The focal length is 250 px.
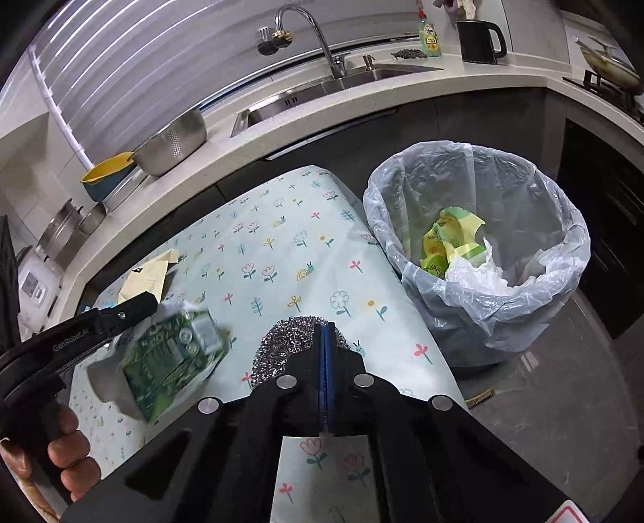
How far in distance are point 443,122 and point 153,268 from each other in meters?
0.643

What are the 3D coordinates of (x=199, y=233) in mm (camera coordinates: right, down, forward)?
(-204, -61, 374)

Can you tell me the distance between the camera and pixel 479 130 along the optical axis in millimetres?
483

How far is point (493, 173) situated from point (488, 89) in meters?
0.387

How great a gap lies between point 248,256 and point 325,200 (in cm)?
11.4

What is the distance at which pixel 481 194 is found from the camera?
306mm

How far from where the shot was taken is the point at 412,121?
443mm

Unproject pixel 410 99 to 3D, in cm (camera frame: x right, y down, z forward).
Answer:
(17.6, -34.4, 39.5)

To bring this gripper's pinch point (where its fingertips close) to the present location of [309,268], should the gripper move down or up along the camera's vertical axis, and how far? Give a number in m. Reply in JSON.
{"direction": "up", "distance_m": 0.038}

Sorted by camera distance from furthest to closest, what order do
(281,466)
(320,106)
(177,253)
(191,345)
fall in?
(320,106), (177,253), (191,345), (281,466)

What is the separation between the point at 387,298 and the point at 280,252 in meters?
0.131

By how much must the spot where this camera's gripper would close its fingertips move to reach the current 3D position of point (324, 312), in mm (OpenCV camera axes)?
(0, -3, 73)

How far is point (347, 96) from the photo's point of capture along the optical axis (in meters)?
0.399

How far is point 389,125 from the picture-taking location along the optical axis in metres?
0.441

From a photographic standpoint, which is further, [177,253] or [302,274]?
[177,253]

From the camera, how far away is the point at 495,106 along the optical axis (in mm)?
432

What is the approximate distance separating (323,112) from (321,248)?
0.979ft

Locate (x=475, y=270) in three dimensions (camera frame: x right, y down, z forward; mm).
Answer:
(168, -1, 240)

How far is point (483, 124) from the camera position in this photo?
1.545ft

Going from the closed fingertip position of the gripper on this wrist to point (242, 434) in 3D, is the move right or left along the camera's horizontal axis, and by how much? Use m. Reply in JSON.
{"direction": "left", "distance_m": 0.023}

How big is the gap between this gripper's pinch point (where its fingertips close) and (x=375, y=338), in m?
0.058

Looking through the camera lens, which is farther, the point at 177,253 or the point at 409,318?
the point at 177,253

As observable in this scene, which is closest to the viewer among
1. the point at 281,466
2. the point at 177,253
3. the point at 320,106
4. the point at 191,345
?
the point at 281,466

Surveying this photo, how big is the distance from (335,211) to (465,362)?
0.740 feet

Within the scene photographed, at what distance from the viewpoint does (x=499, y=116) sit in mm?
456

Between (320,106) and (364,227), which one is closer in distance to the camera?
(364,227)

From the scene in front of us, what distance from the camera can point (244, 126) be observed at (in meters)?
0.562
